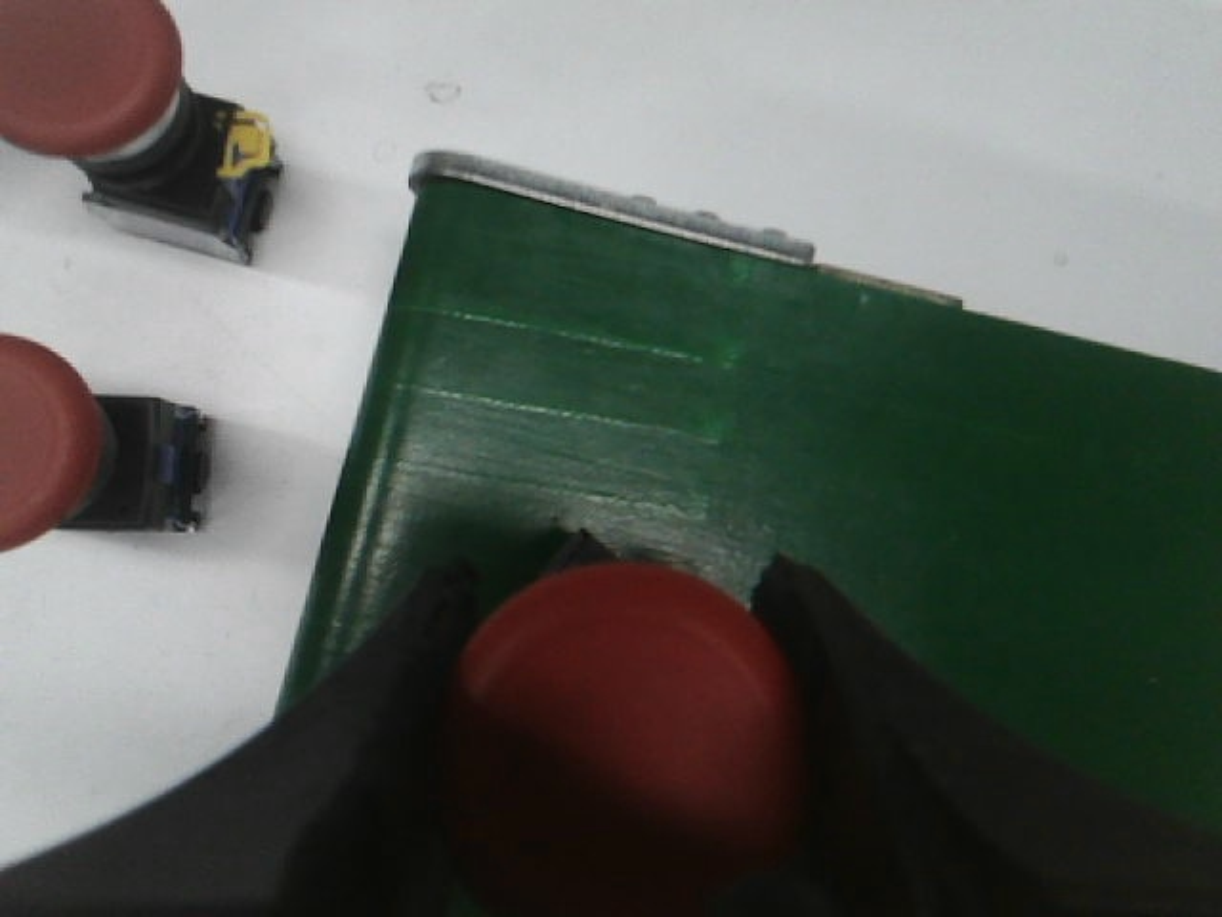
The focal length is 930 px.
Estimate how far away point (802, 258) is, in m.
0.186
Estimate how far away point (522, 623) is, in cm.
10.0
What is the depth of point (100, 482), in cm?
18.3
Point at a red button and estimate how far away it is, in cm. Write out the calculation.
Position in the image: (52, 438)
Opposite edges: (52, 352), (52, 526)
Apparent size = 526 - 352 = 174 px
True size ≈ 3.0 cm
Depth = focal length × true size / apparent size = 930 × 3.0 / 174 = 16.0 cm
